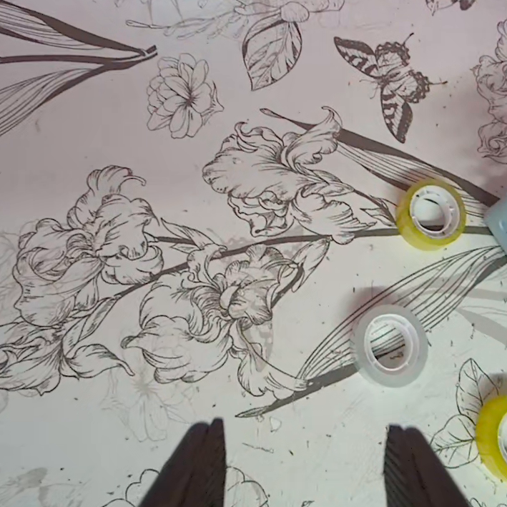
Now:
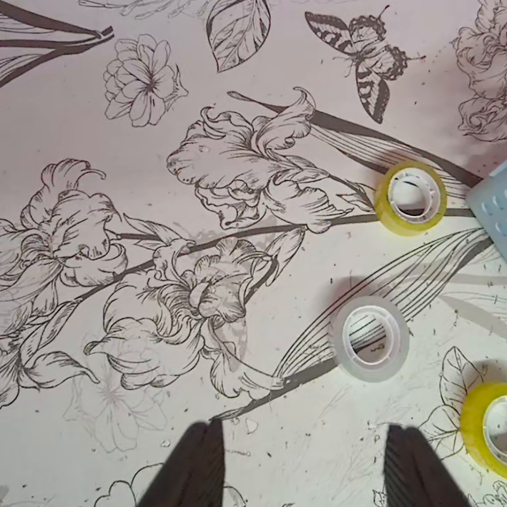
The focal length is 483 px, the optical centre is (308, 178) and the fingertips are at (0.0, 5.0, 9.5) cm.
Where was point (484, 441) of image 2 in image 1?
[498, 451]
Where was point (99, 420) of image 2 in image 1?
[132, 410]
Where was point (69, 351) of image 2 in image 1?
[107, 344]
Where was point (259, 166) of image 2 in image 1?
[288, 179]
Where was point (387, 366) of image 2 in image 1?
[406, 373]
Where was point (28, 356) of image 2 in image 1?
[70, 347]
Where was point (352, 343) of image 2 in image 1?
[373, 350]
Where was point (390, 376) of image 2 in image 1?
[408, 383]
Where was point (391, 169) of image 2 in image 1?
[412, 186]
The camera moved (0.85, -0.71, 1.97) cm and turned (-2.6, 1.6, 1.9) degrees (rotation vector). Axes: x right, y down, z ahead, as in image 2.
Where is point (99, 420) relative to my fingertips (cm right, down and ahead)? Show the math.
Same point in image 1: (132, 410)
Lens distortion: small
Without the rotation = (132, 410) rotated by (2.6, -1.6, -1.9) degrees = (128, 392)
Shift in x = 128 - 99 = 29 px
Pixels from centre = 128 - 308 = -180 px
Depth = (focal length * move right - pixels from centre * move ahead) / shift = (483 * 0.85 - (-180) * 1.97) / 29 = (410.55 - (-354.6)) / 29 = 765.15 / 29 = 26.4 cm
Right of the camera: about -11.4 cm
Down from the camera: about 12.4 cm
From the fingertips = (right, down, depth) - fingertips = (-11.4, 12.4, 26.4) - (0.0, 5.0, 9.5) = (-11.4, 7.4, 16.9) cm
Would the fingertips close on that exact spot? no
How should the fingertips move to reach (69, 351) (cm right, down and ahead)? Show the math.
Same point in image 1: (107, 344)
Lens distortion: small
Without the rotation = (107, 344) rotated by (2.6, -1.6, -1.9) degrees = (99, 328)
Shift in x = 99 - 69 = 30 px
Pixels from centre = 99 - 308 = -209 px
Depth = (focal length * move right - pixels from centre * move ahead) / shift = (483 * 0.85 - (-209) * 1.97) / 30 = (410.55 - (-411.73)) / 30 = 822.28 / 30 = 27.4 cm
Right of the camera: about -13.5 cm
Down from the camera: about 9.2 cm
From the fingertips = (right, down, depth) - fingertips = (-13.5, 9.2, 27.4) - (0.0, 5.0, 9.5) = (-13.5, 4.2, 17.9) cm
Would the fingertips close on that exact spot? no
